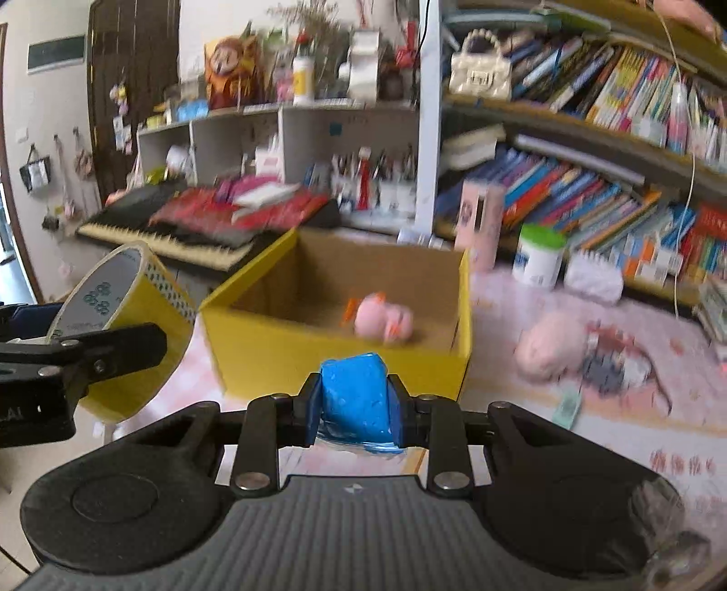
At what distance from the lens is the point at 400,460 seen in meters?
0.285

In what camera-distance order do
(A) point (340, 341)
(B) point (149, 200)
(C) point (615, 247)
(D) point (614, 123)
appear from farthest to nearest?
(B) point (149, 200) → (C) point (615, 247) → (D) point (614, 123) → (A) point (340, 341)

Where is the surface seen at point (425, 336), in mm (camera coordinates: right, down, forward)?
(97, 46, 442)

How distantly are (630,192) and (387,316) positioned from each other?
61.7cm

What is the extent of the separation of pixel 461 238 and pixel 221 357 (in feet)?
1.550

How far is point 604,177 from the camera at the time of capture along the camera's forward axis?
1.742ft

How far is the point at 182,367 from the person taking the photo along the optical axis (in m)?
0.382

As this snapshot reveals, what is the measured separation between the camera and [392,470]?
0.907 feet

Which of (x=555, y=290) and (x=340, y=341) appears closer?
(x=340, y=341)

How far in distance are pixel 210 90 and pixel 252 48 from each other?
0.172 metres

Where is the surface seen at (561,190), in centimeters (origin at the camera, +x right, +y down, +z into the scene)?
(44.9, -23.9, 59.7)

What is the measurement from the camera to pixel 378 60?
0.530 meters

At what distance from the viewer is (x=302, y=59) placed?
69.3 cm

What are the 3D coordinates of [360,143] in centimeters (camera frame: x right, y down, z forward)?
(2.4, -48.8, 96.4)

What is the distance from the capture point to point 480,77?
50.0 centimetres

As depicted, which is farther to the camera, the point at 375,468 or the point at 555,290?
the point at 555,290

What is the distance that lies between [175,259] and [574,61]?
943 millimetres

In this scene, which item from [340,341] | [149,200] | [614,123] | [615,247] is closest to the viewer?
[340,341]

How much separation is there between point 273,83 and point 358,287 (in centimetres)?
71.1

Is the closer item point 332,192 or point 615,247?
point 615,247

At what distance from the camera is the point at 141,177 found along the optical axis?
1167mm

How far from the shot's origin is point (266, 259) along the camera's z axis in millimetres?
391

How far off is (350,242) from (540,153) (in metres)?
0.486
